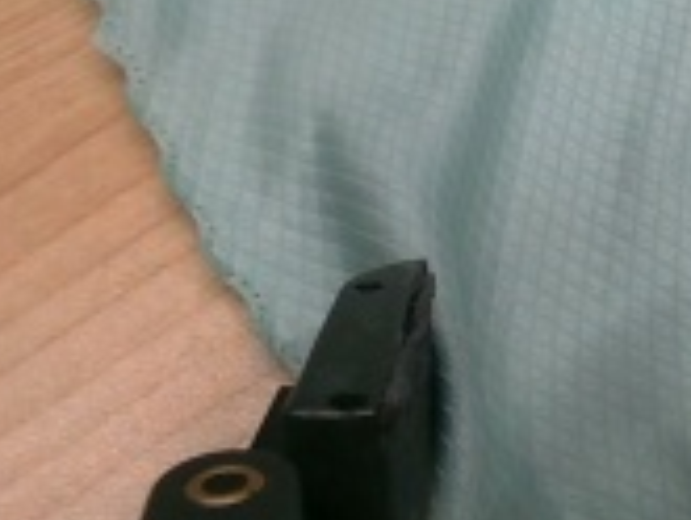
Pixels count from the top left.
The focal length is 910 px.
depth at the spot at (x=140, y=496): 11.8cm
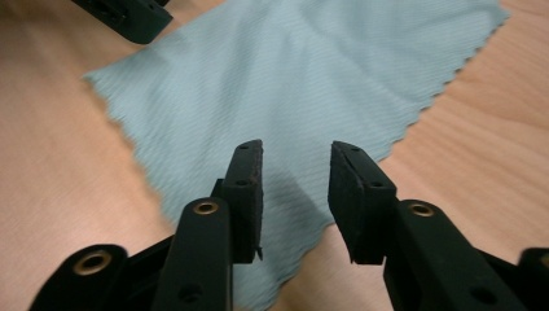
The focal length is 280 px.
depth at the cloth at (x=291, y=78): 15.3cm
